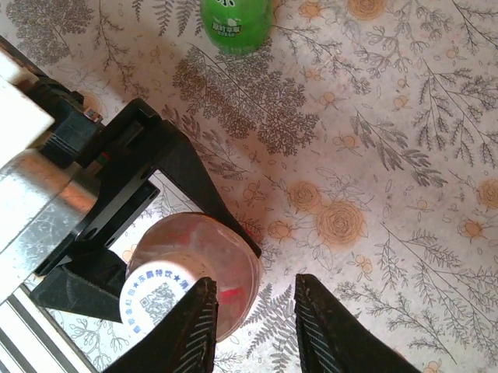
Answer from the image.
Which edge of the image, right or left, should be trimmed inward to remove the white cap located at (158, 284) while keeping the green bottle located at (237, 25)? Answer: left
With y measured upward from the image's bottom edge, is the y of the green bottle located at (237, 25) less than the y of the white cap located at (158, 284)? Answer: no
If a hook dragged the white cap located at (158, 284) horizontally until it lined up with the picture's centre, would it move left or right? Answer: right
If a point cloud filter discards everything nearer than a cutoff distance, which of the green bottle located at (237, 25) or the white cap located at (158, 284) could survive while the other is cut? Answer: the green bottle
